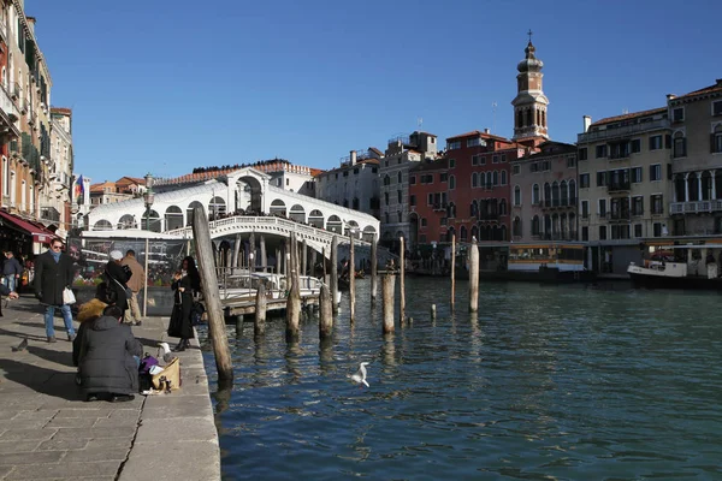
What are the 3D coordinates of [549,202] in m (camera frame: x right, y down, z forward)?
(12.97, -2.61, 49.72)

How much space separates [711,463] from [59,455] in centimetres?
607

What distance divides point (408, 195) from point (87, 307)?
53.9 m

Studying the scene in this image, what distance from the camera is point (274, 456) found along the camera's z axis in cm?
729

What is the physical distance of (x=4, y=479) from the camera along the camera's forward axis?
4.52 m

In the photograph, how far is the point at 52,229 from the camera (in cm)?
2072

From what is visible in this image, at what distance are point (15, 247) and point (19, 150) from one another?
3580mm

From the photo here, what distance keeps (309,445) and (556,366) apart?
6.68 meters

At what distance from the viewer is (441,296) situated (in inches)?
1271

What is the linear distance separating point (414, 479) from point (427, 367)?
6.07 metres

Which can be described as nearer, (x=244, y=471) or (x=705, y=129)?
(x=244, y=471)

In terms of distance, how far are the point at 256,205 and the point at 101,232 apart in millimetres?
35586

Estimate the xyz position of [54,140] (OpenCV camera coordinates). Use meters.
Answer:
(-14.50, -4.76, 34.19)

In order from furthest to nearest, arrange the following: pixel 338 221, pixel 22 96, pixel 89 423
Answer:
pixel 338 221 → pixel 22 96 → pixel 89 423

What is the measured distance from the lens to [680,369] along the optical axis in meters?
12.5

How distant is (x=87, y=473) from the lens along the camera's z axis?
4.67 m

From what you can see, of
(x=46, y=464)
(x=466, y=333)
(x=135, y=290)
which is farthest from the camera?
(x=466, y=333)

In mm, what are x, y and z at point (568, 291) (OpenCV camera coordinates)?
(10107, 2490, 35156)

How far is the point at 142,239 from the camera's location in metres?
14.8

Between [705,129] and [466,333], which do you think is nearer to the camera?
[466,333]

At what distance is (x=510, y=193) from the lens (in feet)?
173

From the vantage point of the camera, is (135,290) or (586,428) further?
(135,290)

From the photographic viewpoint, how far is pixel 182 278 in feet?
34.1
